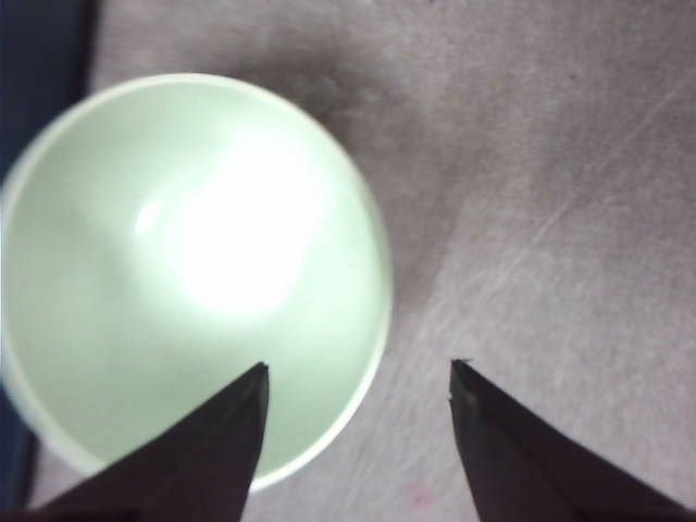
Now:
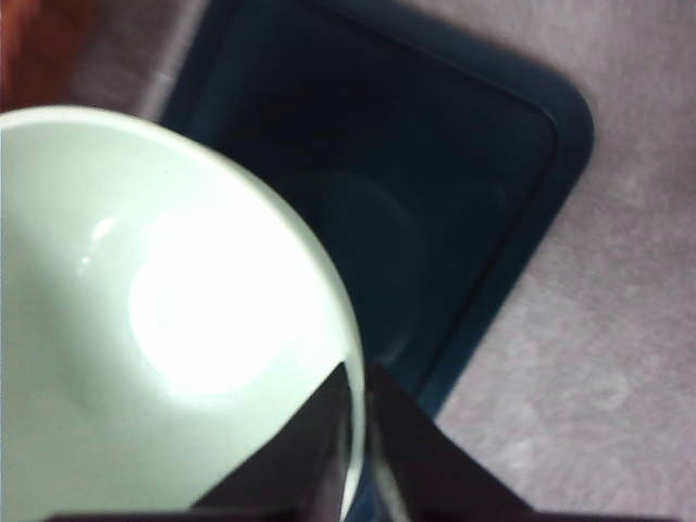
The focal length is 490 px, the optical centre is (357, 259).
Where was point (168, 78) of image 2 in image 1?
out of view
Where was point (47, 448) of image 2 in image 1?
out of view
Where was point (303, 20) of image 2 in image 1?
out of view
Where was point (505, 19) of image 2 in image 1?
out of view
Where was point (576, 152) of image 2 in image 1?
out of view
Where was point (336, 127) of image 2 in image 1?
out of view
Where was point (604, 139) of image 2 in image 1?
out of view
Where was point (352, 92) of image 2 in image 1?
out of view
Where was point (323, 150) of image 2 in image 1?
out of view
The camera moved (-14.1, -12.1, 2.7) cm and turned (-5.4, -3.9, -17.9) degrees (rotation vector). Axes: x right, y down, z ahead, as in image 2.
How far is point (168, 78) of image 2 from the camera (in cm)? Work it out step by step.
Same point in image 1: out of view, so can't triangulate
Depth ≈ 20.7 cm
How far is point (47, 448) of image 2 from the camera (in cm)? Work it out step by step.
Same point in image 1: out of view, so can't triangulate
Depth ≈ 15.1 cm
